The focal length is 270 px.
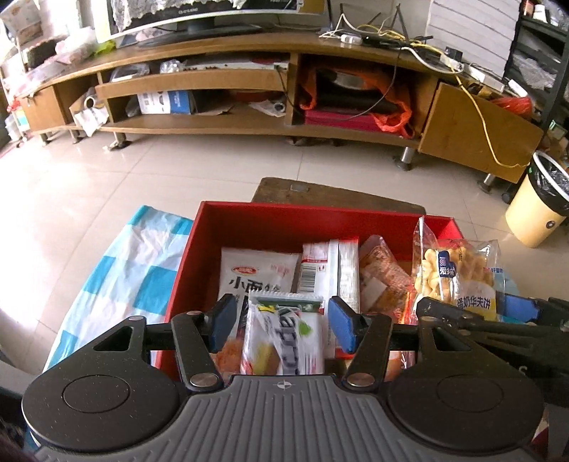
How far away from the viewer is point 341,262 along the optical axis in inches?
10.09

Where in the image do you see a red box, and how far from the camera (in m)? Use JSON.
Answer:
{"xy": [306, 220], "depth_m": 0.270}

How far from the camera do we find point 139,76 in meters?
0.648

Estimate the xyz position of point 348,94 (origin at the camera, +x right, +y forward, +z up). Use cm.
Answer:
(19.4, 69.6, 43.9)

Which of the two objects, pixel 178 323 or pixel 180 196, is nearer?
pixel 178 323

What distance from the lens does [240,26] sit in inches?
27.85

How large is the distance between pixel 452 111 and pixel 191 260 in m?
0.753

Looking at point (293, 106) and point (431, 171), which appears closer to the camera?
point (293, 106)

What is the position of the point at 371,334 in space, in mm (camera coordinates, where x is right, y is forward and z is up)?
(31, 85, -33)

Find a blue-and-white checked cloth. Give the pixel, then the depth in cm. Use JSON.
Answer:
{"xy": [125, 277], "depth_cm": 26.7}

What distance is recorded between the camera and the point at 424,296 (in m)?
0.157

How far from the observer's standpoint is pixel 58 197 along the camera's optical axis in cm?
75.4

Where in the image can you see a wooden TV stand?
(249, 89)

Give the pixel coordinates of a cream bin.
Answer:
(537, 206)

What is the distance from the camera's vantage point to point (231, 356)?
0.183 metres

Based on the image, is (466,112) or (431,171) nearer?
(466,112)

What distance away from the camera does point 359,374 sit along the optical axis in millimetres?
62

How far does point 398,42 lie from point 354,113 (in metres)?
0.286

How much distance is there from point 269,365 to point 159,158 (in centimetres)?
90.1

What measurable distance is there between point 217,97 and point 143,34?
21.98 inches

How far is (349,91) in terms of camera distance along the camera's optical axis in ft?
2.299
